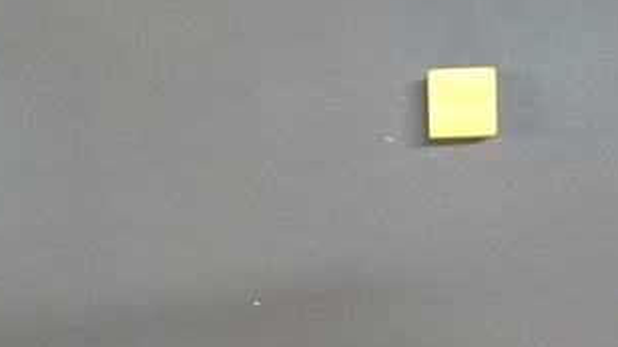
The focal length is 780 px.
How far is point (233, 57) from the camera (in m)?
0.61
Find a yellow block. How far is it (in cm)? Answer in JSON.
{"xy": [462, 93], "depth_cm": 57.7}
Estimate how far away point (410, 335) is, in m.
0.64
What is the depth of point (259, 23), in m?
0.60
